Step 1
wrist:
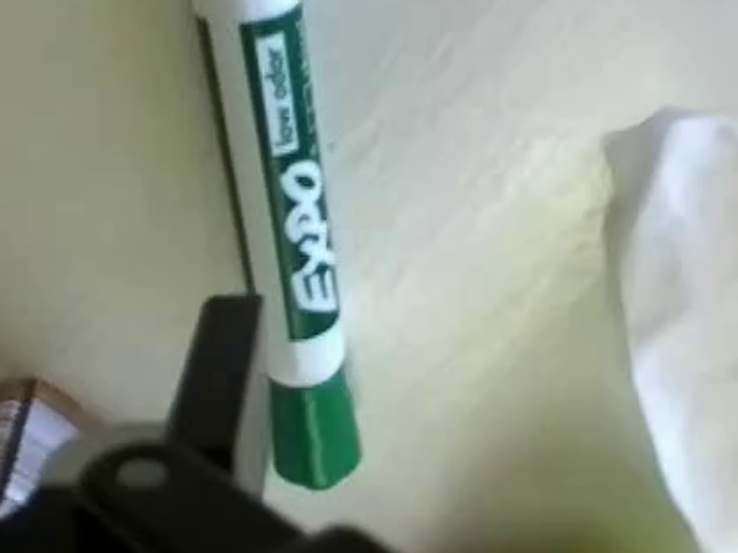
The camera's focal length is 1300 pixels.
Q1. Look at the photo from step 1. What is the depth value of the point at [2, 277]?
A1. approximately 0.255 m

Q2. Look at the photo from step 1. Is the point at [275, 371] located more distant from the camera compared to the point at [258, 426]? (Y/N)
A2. Y

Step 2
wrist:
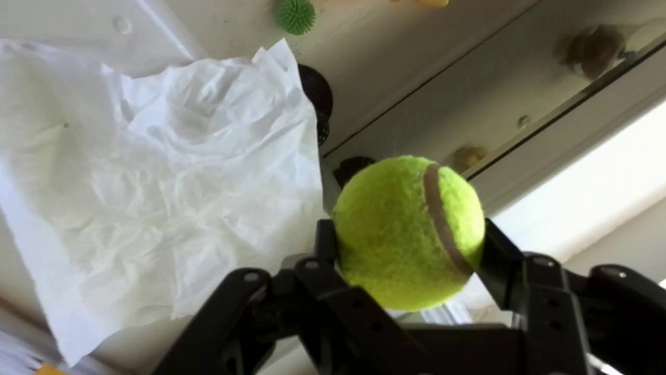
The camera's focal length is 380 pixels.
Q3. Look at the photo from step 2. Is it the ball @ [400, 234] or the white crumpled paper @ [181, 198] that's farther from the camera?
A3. the white crumpled paper

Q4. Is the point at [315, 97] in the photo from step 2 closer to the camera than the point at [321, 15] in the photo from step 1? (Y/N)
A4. N

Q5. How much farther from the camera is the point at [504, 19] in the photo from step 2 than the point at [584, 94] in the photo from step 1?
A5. 0.261 m

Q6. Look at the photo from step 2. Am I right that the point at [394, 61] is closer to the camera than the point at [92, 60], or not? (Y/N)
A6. N

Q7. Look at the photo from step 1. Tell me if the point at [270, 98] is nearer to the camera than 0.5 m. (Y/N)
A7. Y

